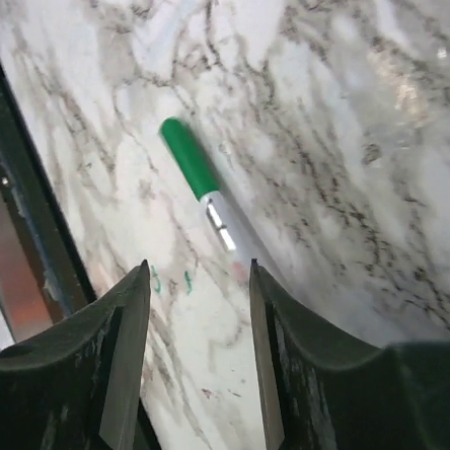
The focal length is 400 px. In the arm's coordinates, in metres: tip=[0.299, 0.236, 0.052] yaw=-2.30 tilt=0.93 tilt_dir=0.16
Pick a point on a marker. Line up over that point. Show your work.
Marker: at (238, 238)
Going straight down, the gripper lands at: (267, 244)
Offset right in the picture ≈ -0.010 m
Offset up in the picture ≈ 0.003 m
Picture right, in the arm's axes = (cos(yaw), sin(yaw)) = (cos(-2.30), sin(-2.30)) = (-0.666, -0.746)
Picture up, in the arm's axes = (-sin(yaw), cos(yaw)) = (0.746, -0.666)
Move = offset right × picture right + offset up × picture up = -0.010 × (-0.666, -0.746) + 0.003 × (0.746, -0.666) = (0.009, 0.005) m
Target = tip + move = (0.299, 0.236) + (0.009, 0.005) = (0.308, 0.241) m
Distance to move = √(0.009² + 0.005²) = 0.010 m
Lined up to begin with (within 0.02 m)? 0.010 < 0.02, so yes
